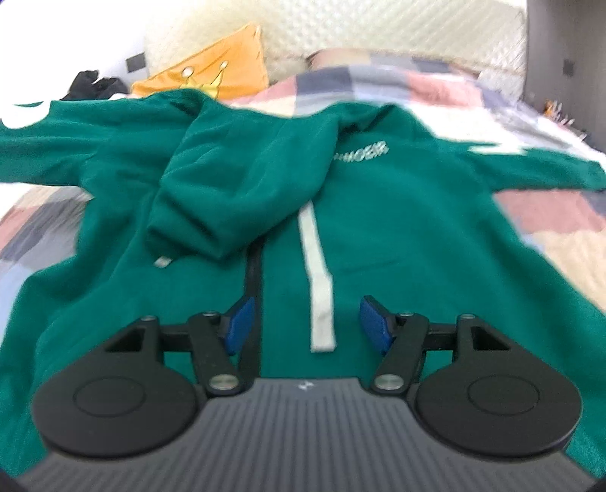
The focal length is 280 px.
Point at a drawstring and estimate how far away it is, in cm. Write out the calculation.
Pixel: (318, 280)
Edges: (308, 278), (331, 276)
Apparent size = √((331 − 308)² + (278 − 276)²) = 23 px
Real size ≈ 1.6 cm
Distance = focal length × real size ÷ apparent size = 280 × 1.6 ÷ 23 = 19.5 cm
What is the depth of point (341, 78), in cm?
72.7
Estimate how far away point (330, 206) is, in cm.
26.6
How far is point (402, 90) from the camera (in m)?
0.697
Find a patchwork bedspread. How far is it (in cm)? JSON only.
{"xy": [549, 216], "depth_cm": 28.4}
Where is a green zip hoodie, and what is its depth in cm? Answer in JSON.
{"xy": [398, 212], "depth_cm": 24.8}
